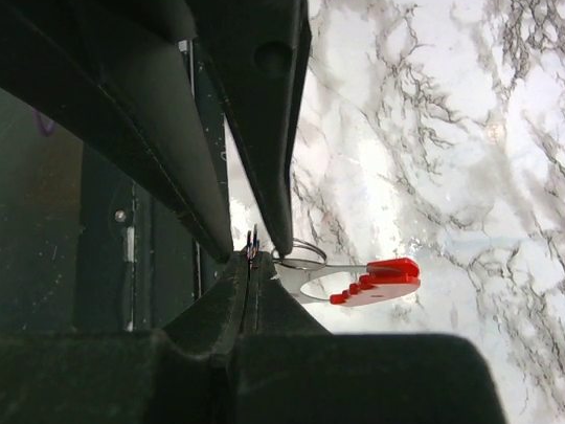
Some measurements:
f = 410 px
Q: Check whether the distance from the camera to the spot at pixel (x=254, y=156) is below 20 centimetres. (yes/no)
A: Yes
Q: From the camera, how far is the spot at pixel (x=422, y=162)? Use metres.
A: 0.385 metres
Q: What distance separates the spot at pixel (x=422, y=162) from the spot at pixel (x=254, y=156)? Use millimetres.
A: 314 millimetres
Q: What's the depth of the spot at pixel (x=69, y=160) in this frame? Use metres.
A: 0.451 metres
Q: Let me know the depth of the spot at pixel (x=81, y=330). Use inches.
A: 15.2 inches
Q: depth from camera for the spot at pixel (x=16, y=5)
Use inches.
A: 2.4 inches
